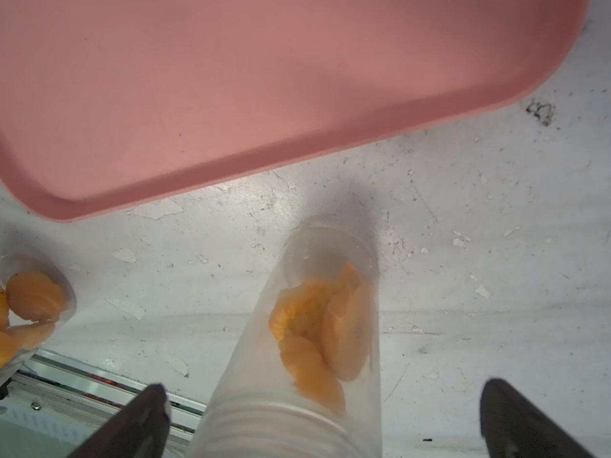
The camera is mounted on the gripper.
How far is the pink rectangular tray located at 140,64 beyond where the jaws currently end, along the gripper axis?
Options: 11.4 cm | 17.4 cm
11.4 cm
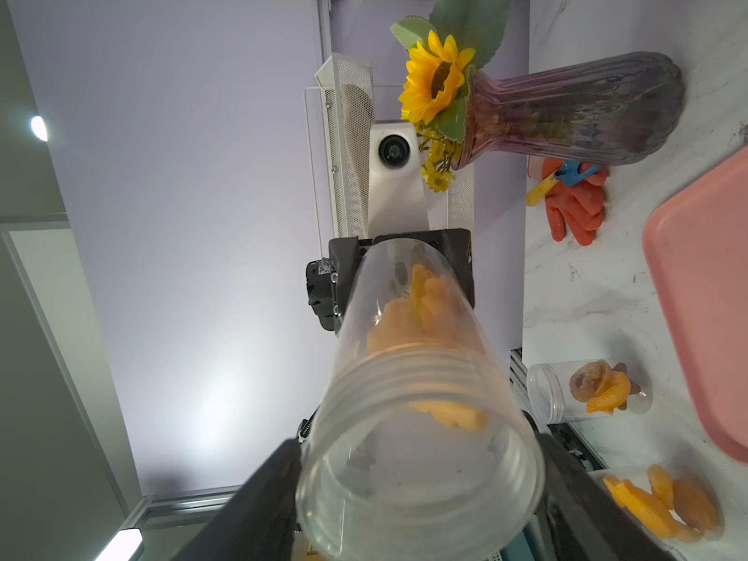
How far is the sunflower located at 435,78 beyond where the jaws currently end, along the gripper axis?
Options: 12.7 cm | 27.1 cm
27.1 cm
